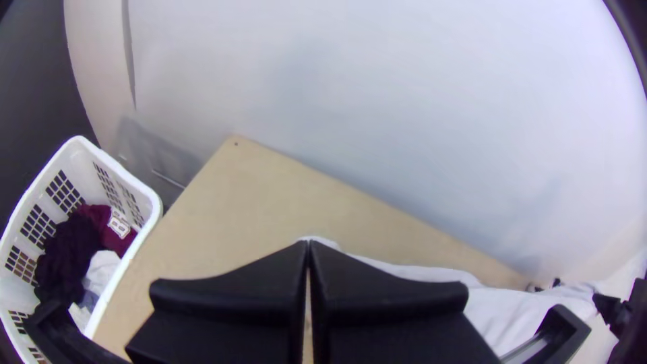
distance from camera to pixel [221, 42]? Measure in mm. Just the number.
354
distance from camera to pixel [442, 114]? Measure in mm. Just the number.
337
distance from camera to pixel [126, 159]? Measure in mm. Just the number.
819
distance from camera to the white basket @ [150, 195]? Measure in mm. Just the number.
367
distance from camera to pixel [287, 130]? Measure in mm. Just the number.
466
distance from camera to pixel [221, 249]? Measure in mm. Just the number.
351
